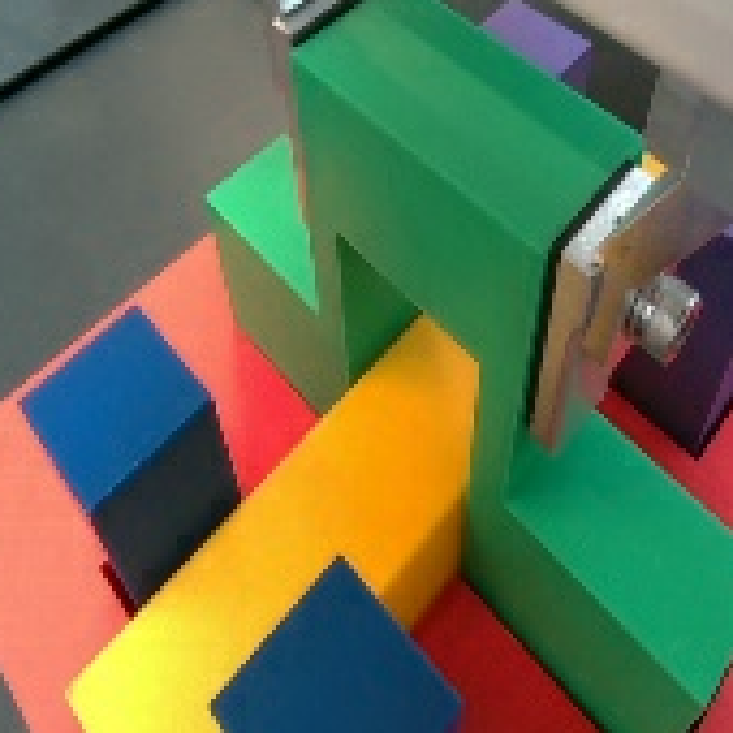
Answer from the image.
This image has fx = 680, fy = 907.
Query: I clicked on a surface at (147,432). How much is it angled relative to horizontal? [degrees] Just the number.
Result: 1
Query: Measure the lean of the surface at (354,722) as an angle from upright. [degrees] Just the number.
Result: 88
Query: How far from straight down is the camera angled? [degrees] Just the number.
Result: 42
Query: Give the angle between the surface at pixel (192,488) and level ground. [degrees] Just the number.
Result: 88
